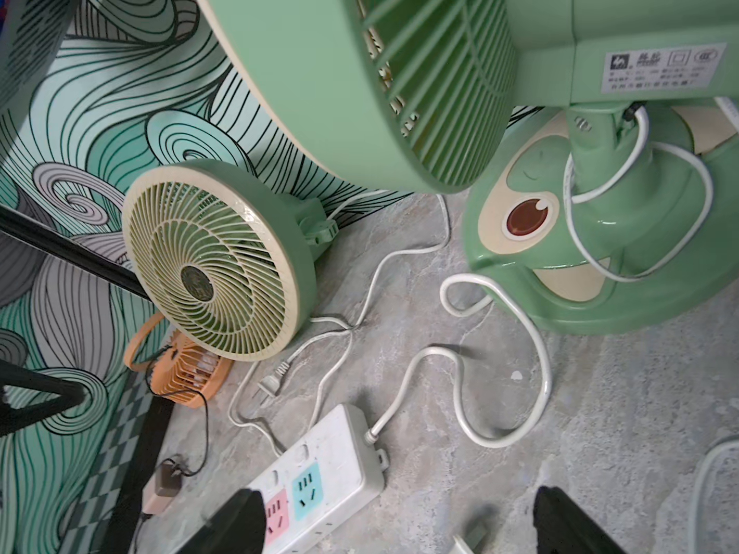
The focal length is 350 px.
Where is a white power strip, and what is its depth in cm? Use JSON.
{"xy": [321, 482], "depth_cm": 30.4}
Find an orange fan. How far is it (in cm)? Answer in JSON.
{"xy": [190, 367], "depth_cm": 52.8}
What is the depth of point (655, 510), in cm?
19.2
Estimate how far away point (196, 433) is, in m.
0.520
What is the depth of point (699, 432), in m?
0.195
